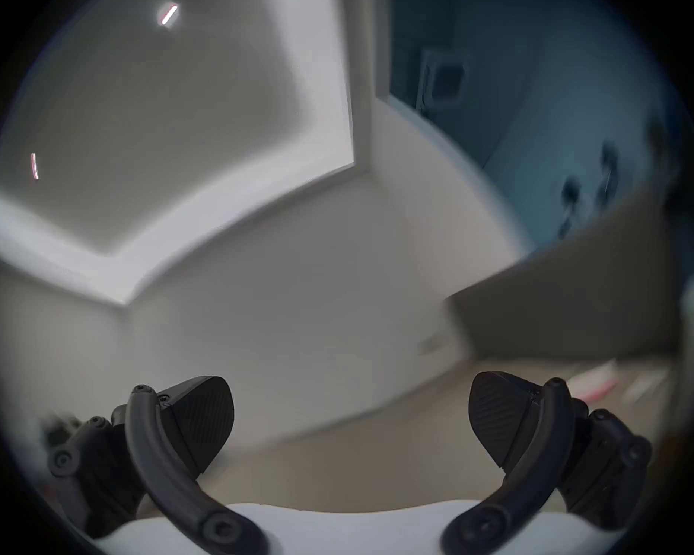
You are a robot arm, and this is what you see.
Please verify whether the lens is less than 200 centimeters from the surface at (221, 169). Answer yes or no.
Yes
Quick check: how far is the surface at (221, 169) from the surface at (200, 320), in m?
roughly 1.226 meters
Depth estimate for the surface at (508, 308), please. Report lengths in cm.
It's 73.6 centimeters away.
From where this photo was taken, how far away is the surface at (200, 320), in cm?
Approximately 150.3 centimeters.
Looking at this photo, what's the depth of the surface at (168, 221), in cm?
Close to 136.4 centimeters.
